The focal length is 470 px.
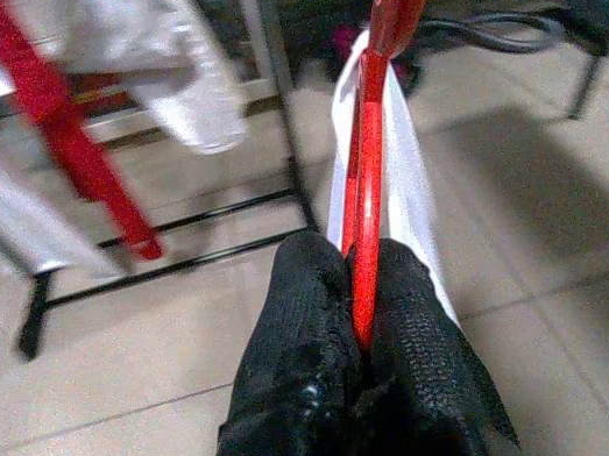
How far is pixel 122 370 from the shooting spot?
0.894m

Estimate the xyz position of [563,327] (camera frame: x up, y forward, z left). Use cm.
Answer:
(-17.6, 82.9, -45.7)

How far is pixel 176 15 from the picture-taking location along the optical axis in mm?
613

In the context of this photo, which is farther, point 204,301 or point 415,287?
point 204,301

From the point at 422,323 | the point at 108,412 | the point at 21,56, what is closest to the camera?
the point at 422,323

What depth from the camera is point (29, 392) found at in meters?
0.902

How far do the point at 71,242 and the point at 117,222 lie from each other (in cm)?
10.8

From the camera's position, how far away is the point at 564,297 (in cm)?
85.8

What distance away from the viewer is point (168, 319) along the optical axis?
0.948m

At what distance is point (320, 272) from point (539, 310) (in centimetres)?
89.9

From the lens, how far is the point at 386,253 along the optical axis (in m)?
0.082

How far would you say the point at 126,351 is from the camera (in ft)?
3.012

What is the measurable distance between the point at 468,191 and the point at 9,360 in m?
1.030

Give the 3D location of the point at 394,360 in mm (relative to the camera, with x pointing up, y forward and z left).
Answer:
(-17, 62, -12)

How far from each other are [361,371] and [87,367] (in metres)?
0.982

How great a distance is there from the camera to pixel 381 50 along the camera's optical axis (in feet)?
0.269

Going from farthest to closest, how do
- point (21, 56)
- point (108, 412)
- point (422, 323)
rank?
point (108, 412) → point (21, 56) → point (422, 323)

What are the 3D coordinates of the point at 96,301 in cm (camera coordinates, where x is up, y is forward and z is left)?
(-15.9, 101.4, 44.9)

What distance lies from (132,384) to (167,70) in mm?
565

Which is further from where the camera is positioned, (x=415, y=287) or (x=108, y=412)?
(x=108, y=412)

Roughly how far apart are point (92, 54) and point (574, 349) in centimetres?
90.6

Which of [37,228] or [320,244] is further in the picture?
[37,228]

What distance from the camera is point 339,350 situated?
0.061 meters
